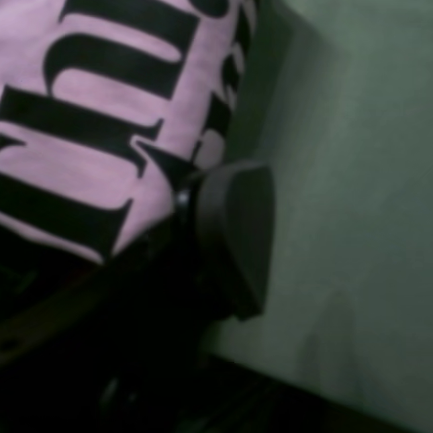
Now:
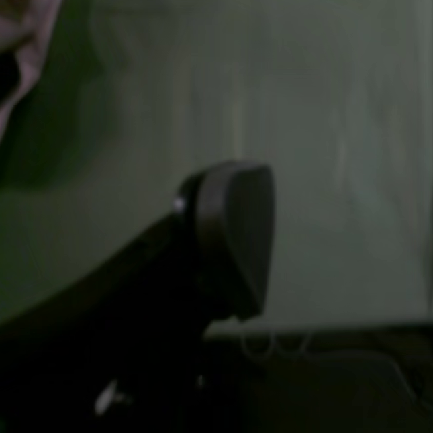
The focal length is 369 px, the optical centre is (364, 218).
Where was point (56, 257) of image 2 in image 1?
[375, 327]
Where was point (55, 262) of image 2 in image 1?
[373, 332]
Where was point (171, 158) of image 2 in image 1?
out of view
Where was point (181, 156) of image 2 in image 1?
out of view
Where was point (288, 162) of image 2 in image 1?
out of view
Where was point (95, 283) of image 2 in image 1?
on the gripper
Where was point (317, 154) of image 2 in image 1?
out of view
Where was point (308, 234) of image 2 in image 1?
out of view
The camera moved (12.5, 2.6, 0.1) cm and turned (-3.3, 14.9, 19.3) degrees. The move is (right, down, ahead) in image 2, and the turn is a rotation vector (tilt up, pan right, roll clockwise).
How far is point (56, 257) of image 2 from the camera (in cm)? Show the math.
Match in image 1: (375, 327)
Lens distortion: small
Corrected for the turn = (375, 327) rotated by (3.3, -14.9, -19.3) degrees = (312, 312)
Shift in x = 312 - 56 = 256 px
Pixels from centre = 312 - 364 = -52 px
Depth = (focal length · move right - pixels from centre · move ahead) / shift = (369 · 12.5 - (-52) · 0.1) / 256 = (4612.5 - (-5.2)) / 256 = 4617.7 / 256 = 18.0 cm
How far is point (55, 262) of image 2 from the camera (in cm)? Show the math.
Match in image 1: (373, 332)
Lens distortion: small
Corrected for the turn = (373, 332) rotated by (3.3, -14.9, -19.3) degrees = (312, 318)
Shift in x = 312 - 55 = 257 px
Pixels from centre = 312 - 364 = -52 px
Depth = (focal length · move right - pixels from centre · move ahead) / shift = (369 · 12.5 - (-52) · 0.1) / 257 = (4612.5 - (-5.2)) / 257 = 4617.7 / 257 = 18.0 cm
